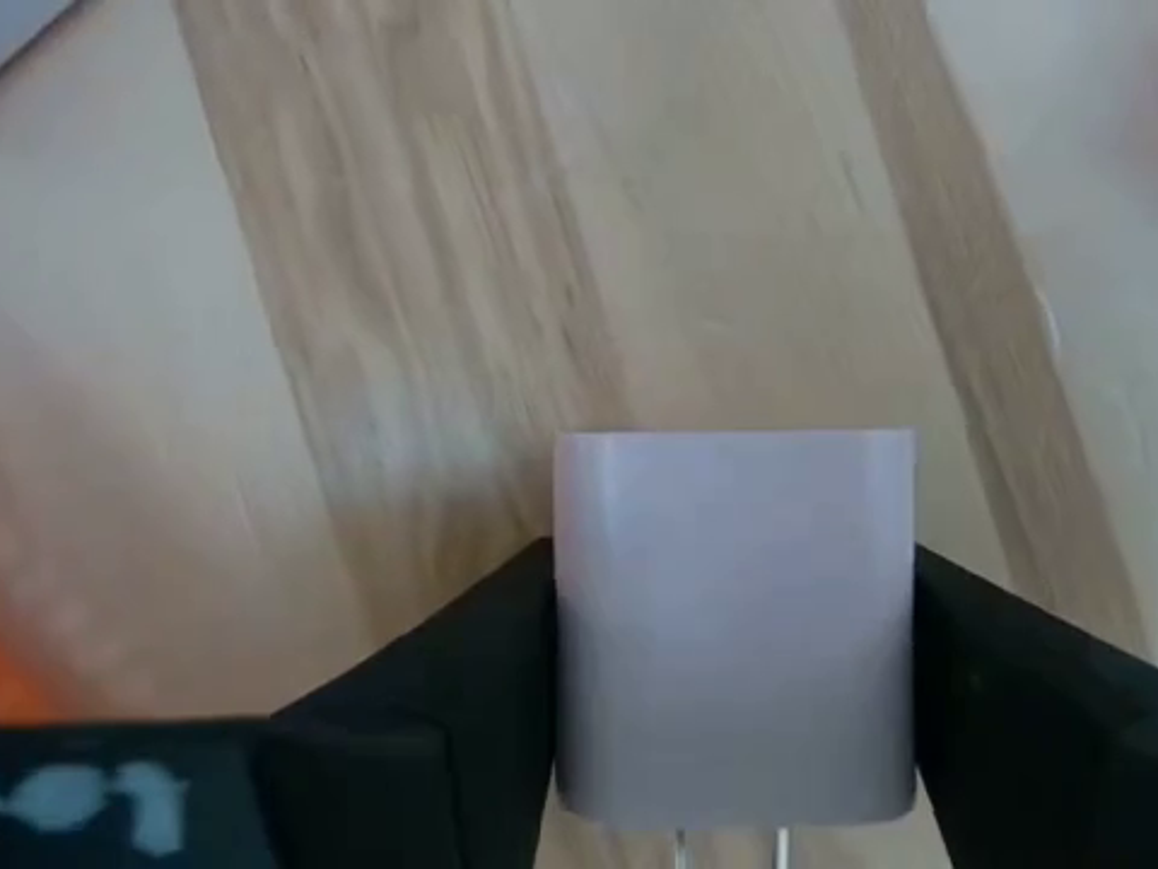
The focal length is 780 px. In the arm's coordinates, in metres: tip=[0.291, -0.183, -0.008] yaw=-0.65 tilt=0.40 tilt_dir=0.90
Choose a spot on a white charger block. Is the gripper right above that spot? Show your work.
White charger block: at (734, 614)
Going straight down, the gripper lands at: (734, 578)
Gap right in the image ≈ -0.002 m
Gap up in the image ≈ -0.001 m
Image right, in the arm's axes = (cos(yaw), sin(yaw)) = (cos(-0.65), sin(-0.65)) = (0.796, -0.605)
Image up, in the arm's axes = (-sin(yaw), cos(yaw)) = (0.605, 0.796)
Move = gap right × image right + gap up × image up = -0.002 × (0.796, -0.605) + (-0.001) × (0.605, 0.796) = (-0.002, 0.000) m
Target = tip + move = (0.291, -0.183) + (-0.002, 0.000) = (0.289, -0.183) m
Length of the move = √((-0.002)² + 0.000²) = 0.002 m
Lined up (within 0.02 m)? 0.002 < 0.02, so yes
